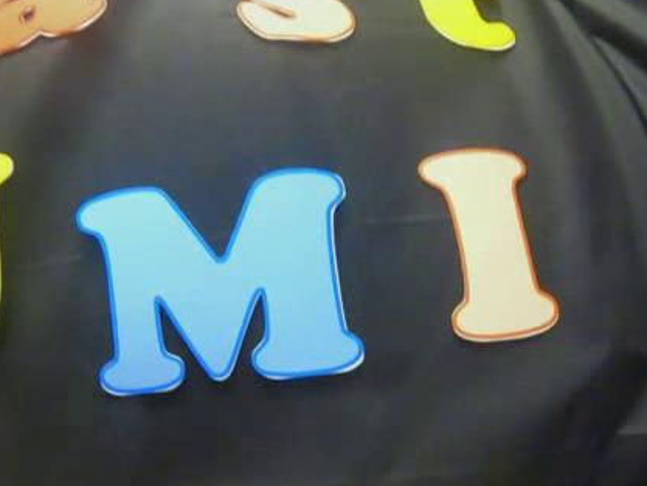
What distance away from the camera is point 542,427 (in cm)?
64.5

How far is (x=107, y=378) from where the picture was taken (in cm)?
56.5

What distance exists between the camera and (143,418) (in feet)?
1.86

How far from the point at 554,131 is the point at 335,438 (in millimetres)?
643

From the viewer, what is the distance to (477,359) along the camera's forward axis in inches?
25.52

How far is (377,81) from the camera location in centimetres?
71.0

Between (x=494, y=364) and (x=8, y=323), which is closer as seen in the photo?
(x=8, y=323)

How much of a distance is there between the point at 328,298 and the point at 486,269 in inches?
9.09

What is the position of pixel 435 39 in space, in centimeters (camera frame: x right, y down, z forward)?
(20.7, -38.7, 75.2)

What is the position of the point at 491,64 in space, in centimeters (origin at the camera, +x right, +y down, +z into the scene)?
(29.8, -35.0, 75.7)

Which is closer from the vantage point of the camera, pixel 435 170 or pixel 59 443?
pixel 59 443

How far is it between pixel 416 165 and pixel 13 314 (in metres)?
0.59

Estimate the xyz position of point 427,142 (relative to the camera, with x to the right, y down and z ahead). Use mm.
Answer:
(154, -168, 699)

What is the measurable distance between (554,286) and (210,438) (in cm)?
55.0

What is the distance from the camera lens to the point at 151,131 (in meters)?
0.64

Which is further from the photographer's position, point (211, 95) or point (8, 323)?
point (211, 95)

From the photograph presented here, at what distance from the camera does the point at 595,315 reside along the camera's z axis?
686mm

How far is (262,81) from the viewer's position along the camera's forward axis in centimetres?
67.8

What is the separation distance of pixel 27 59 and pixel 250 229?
1.484 ft

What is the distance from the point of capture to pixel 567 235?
704mm

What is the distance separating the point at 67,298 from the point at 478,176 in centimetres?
59.7
